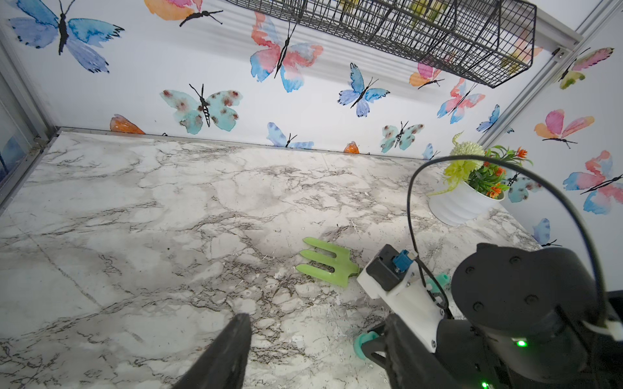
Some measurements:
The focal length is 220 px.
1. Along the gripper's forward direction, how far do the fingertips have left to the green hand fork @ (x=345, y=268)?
About 8.7 inches
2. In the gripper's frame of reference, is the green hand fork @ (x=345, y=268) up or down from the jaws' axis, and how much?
Down by 7.1 inches
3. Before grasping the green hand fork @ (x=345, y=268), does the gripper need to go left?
No
